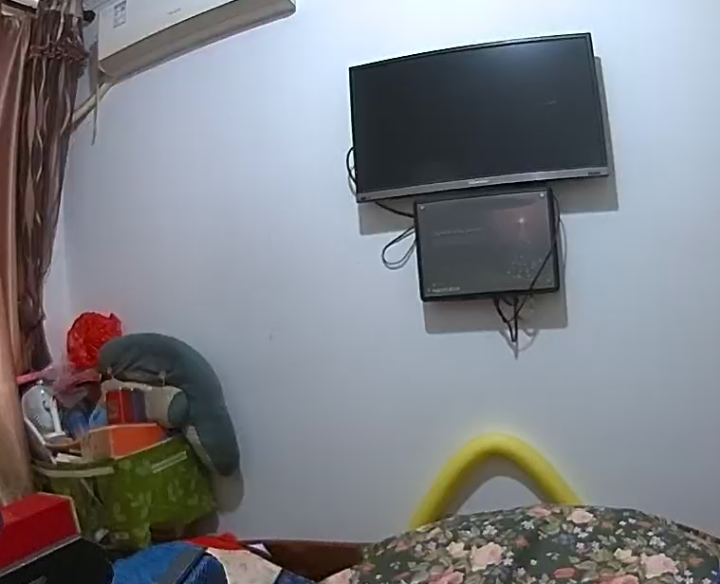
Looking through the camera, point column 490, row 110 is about 159.6 cm away.
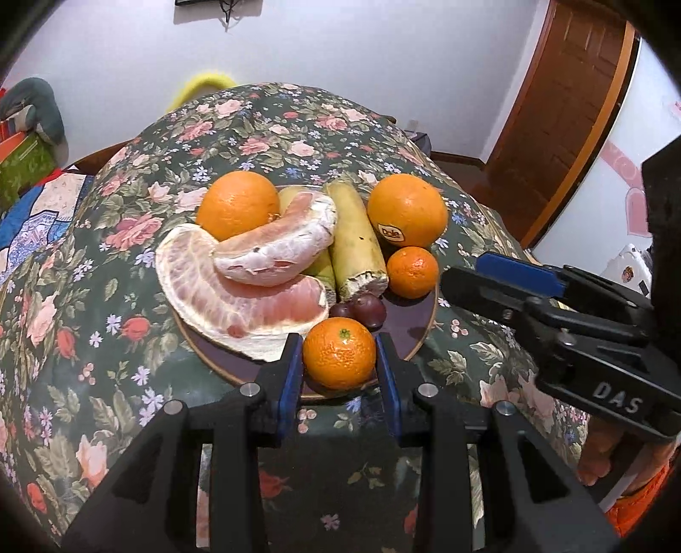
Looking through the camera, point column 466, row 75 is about 126.1 cm away.
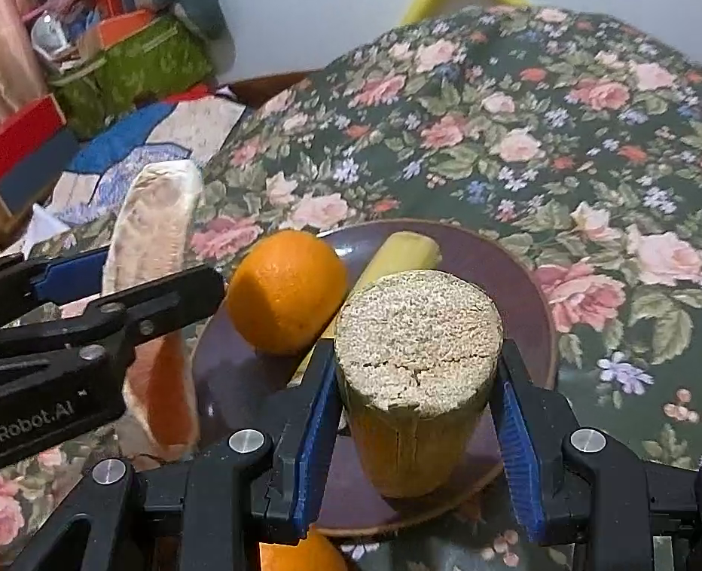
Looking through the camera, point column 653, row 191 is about 28.6 cm away.
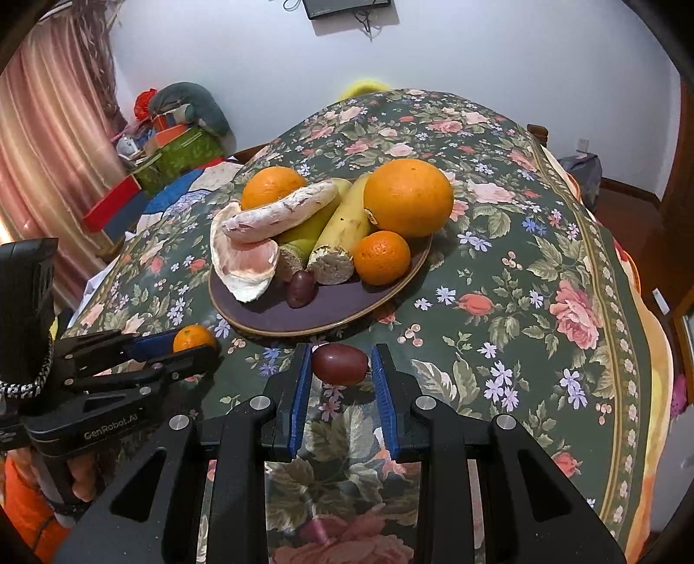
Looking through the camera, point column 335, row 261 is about 18.3 cm away.
